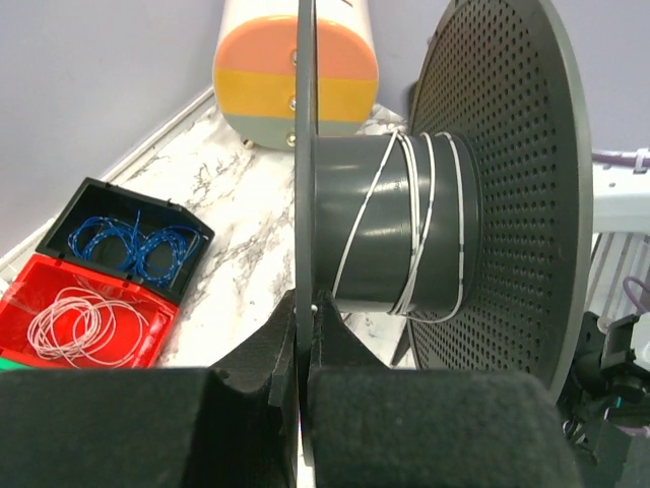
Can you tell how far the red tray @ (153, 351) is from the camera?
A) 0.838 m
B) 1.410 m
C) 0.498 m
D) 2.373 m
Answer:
C
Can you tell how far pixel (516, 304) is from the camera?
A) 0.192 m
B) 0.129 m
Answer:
B
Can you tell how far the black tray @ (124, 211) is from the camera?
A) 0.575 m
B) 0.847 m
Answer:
A
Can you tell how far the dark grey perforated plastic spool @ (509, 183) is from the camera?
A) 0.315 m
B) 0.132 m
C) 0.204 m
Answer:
B
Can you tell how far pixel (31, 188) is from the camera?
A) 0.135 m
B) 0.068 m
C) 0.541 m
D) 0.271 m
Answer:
C
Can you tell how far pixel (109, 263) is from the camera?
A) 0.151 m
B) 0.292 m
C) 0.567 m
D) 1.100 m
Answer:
C
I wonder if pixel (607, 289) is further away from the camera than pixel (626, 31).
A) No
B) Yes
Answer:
B
